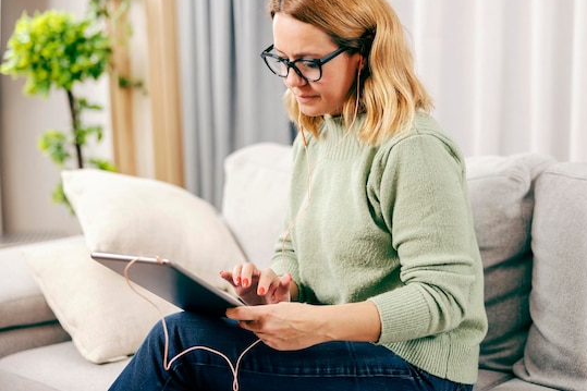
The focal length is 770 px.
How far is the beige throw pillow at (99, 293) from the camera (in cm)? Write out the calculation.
Endpoints: (23, 249), (134, 353)
True span ≈ 33.4 cm
Apparent span = √((134 - 23)² + (353 - 249)²) = 152 px
Depth = focal length · true span / apparent span = 770 · 33.4 / 152 = 169.2 cm
